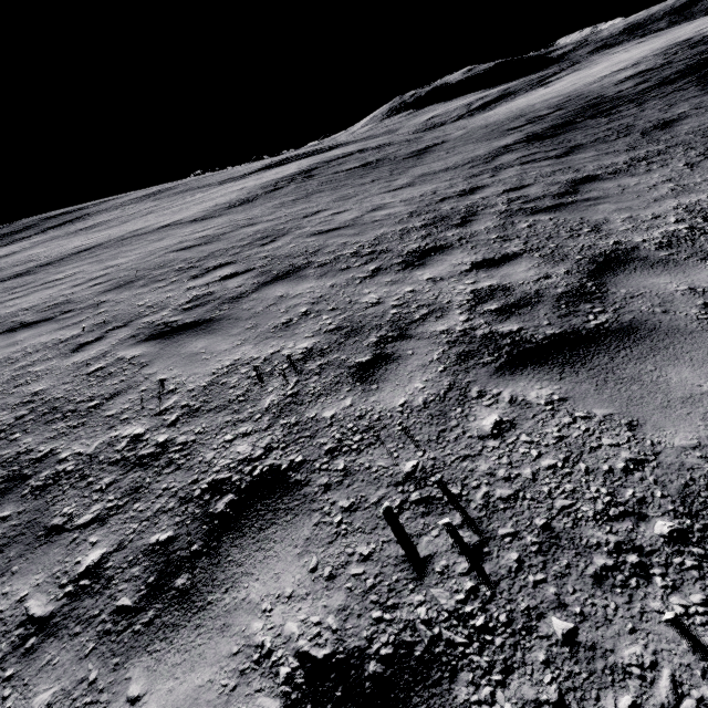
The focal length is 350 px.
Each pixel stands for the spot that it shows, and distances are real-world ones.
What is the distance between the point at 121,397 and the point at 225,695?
2.73 meters

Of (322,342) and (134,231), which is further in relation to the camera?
(134,231)

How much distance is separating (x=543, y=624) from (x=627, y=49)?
4151 centimetres

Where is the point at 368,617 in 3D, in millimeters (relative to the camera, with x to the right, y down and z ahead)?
(59, 1048, 1406)

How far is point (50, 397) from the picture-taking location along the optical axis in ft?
11.7

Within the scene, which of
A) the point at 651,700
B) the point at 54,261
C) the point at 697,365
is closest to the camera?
the point at 651,700

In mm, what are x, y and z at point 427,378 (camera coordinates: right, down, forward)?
(536, 181, 2578)

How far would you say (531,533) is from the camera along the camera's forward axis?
154 cm

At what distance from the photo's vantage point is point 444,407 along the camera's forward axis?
2.29m

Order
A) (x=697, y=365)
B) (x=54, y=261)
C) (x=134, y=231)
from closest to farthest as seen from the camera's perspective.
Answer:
(x=697, y=365) → (x=54, y=261) → (x=134, y=231)

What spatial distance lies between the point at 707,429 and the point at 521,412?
844 millimetres

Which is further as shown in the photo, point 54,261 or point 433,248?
point 54,261

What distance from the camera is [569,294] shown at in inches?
126

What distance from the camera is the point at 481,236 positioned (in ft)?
16.8

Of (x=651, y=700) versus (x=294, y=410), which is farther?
(x=294, y=410)

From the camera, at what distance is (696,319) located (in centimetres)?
253

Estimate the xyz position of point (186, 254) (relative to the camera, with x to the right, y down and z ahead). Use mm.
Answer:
(-4028, -2380, 8508)

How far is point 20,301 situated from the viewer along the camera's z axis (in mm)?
8438

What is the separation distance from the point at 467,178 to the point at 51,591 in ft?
34.8

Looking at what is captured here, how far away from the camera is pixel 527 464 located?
183 cm

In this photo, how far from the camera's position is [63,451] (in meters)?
2.76

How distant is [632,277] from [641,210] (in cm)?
223

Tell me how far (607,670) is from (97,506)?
2.64 m
